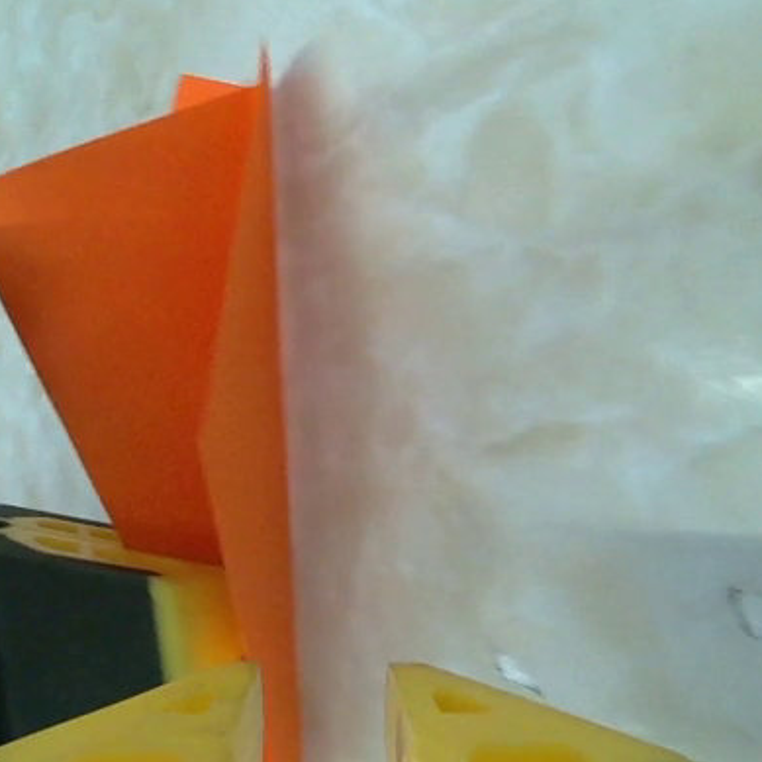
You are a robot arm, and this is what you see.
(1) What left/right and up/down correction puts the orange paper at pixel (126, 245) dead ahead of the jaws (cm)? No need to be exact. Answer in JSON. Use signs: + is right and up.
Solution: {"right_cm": -4, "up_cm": 3}
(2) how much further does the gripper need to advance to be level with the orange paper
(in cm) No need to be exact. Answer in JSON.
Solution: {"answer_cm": 10}
